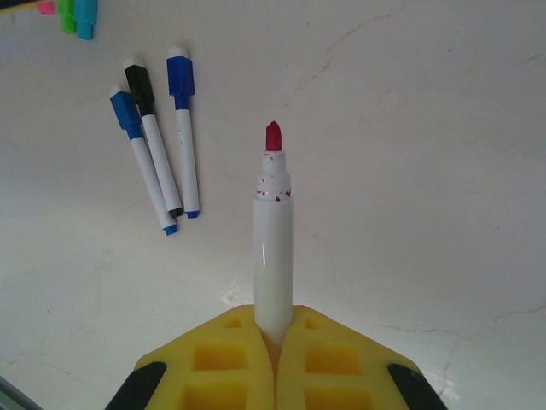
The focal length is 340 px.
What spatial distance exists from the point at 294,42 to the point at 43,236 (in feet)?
0.886

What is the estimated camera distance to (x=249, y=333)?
75 millimetres

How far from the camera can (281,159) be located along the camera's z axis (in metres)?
0.076

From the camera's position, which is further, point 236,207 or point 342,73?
point 236,207

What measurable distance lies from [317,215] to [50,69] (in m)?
0.253

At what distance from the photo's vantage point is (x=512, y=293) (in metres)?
0.161

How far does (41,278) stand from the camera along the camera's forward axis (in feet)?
0.994

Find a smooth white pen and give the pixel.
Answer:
(273, 248)

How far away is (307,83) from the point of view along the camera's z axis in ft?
0.630

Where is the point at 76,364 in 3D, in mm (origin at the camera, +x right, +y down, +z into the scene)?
(-173, 141, 294)

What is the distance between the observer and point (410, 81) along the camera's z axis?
0.561 feet

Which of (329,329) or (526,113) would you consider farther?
(526,113)

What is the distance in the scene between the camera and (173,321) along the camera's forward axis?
246mm

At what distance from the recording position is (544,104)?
0.150 m

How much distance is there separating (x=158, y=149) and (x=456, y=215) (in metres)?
0.186

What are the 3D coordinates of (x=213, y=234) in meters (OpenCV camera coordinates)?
(-0.039, 0.020, 0.226)

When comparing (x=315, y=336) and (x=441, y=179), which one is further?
(x=441, y=179)

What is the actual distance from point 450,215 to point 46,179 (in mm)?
311
